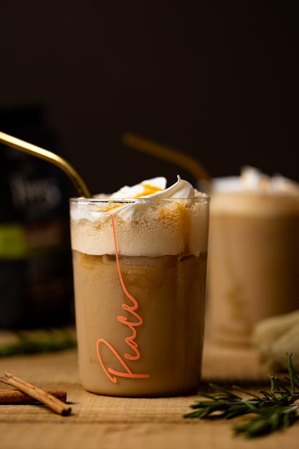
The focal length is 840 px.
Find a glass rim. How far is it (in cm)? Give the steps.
Pixel: (140, 200)
Edges: (70, 200), (209, 199)
Span in the image = √((209 − 70)² + (200 − 199)²) = 139 px
Real span ≈ 7.6 cm
Depth = focal length × real span / span in the image = 840 × 7.6 / 139 = 45.9 cm
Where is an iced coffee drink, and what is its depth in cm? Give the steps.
Pixel: (140, 288)
Edges: (137, 396), (144, 182)
Span in the image = √((144 − 137)² + (396 − 182)²) = 214 px
Real span ≈ 11.7 cm
Depth = focal length × real span / span in the image = 840 × 11.7 / 214 = 45.9 cm
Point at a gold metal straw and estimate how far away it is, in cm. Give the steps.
Pixel: (166, 154)
Edges: (122, 134), (210, 177)
Span in the image = √((210 − 122)² + (177 − 134)²) = 98 px
Real span ≈ 7.4 cm
Depth = focal length × real span / span in the image = 840 × 7.4 / 98 = 63.4 cm
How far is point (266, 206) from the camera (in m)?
0.612
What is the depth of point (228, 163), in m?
0.815
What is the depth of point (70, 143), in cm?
80.9
